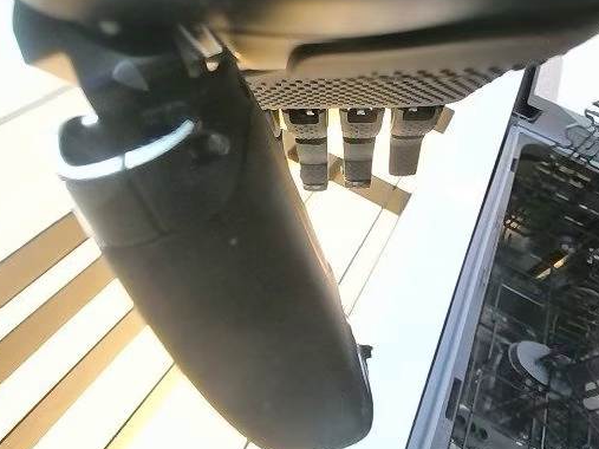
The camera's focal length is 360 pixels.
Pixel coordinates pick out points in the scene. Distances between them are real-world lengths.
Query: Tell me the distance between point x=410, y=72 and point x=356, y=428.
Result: 3.1 inches
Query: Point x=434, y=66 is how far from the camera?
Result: 2.4 inches
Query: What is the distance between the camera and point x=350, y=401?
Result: 3.2 inches
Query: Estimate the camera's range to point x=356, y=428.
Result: 3.3 inches
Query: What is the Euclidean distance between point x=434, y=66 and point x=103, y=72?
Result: 2.0 inches
